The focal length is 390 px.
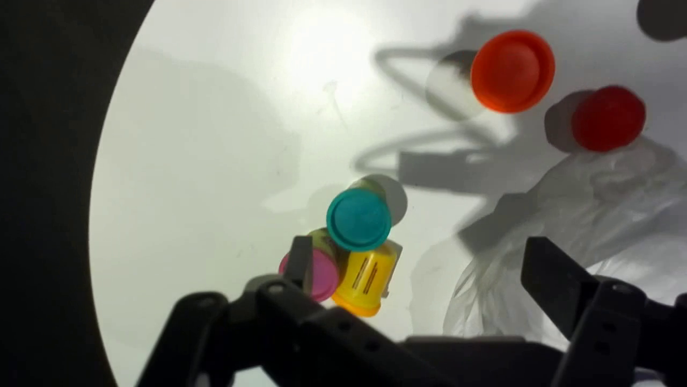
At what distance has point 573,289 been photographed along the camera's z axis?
0.127 m

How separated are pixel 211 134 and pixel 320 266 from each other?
0.522 feet

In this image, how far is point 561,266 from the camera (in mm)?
132

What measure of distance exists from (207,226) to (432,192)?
0.731 feet

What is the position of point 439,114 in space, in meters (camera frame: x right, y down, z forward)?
(0.077, -0.067, 0.325)

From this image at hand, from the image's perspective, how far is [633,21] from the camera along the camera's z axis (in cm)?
28.3

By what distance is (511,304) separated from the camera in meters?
0.269

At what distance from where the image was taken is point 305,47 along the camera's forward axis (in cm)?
32.5

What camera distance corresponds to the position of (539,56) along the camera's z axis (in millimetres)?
248

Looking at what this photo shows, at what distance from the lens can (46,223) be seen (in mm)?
448

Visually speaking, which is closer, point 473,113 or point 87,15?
point 473,113

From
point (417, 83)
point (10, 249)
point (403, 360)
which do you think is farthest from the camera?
point (10, 249)

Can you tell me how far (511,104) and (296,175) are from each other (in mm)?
190

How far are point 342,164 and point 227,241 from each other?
0.145 m

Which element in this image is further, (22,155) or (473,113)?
(22,155)

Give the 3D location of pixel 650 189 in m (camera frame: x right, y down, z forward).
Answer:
(0.209, -0.004, 0.271)

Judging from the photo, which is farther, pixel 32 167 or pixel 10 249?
pixel 10 249

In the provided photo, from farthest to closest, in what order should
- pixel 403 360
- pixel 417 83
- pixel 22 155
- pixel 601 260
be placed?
pixel 22 155
pixel 417 83
pixel 601 260
pixel 403 360

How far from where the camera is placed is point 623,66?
29.3cm

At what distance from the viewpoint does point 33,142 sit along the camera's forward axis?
0.417 metres

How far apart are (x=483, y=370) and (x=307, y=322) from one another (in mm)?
40

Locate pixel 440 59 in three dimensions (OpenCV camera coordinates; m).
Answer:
(0.075, -0.108, 0.311)

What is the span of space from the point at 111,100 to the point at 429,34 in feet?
0.966
